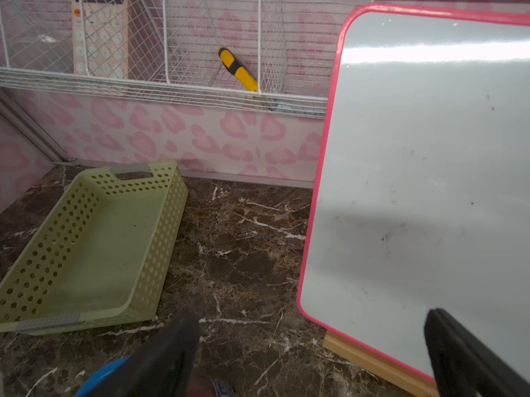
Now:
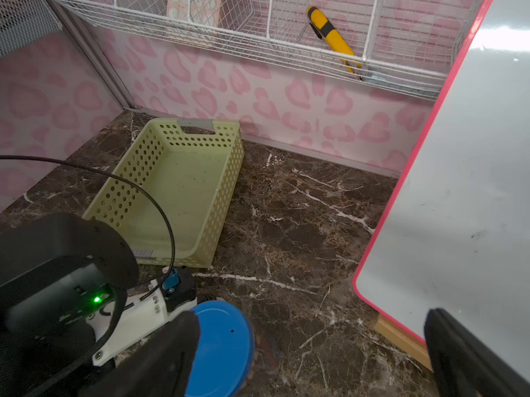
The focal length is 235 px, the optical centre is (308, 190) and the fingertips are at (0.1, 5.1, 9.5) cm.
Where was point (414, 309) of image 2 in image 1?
[356, 318]
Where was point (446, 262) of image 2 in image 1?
[369, 267]
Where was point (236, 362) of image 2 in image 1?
out of view
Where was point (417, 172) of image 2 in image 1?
[325, 187]
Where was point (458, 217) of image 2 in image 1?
[368, 223]
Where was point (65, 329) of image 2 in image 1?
out of view
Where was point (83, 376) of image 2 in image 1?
out of view
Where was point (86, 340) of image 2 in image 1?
out of view
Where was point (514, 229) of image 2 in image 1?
[412, 226]
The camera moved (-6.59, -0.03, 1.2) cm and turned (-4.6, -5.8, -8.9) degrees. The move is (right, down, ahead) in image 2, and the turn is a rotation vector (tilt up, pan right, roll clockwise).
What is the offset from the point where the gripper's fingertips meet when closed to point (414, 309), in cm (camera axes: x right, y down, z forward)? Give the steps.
Match in image 1: (356, 318)
Lens distortion: small
Corrected for the turn = (356, 318) rotated by (4.6, 5.8, 8.9) degrees = (360, 304)
Parallax in x = 360 − 414 = -54 px
Pixels from centre = 360 − 308 = 52 px
Depth = (focal length × move right − pixels from centre × move ahead) / parallax = (235 × (-6.59) − 52 × 1.2) / (-54) = (-1548.65 − 62.4) / (-54) = -1611.05 / (-54) = 29.8 cm
Right of the camera ≈ 13.5 cm
Down from the camera ≈ 14.1 cm
Offset = (right, down, depth) − fingertips = (13.5, 14.1, 29.8) − (0.1, 5.1, 9.5) = (13.4, 9.0, 20.3) cm
Between the fingers? no
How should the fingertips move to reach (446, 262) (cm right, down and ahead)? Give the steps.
Match in image 1: (369, 267)
Lens distortion: small
Corrected for the turn = (369, 267) rotated by (4.6, 5.8, 8.9) degrees = (382, 259)
Parallax in x = 382 − 446 = -64 px
Pixels from centre = 382 − 308 = 74 px
Depth = (focal length × move right − pixels from centre × move ahead) / parallax = (235 × (-6.59) − 74 × 1.2) / (-64) = (-1548.65 − 88.8) / (-64) = -1637.45 / (-64) = 25.6 cm
Right of the camera ≈ 15.1 cm
Down from the camera ≈ 7.3 cm
Offset = (right, down, depth) − fingertips = (15.1, 7.3, 25.6) − (0.1, 5.1, 9.5) = (15.0, 2.2, 16.1) cm
Between the fingers? no
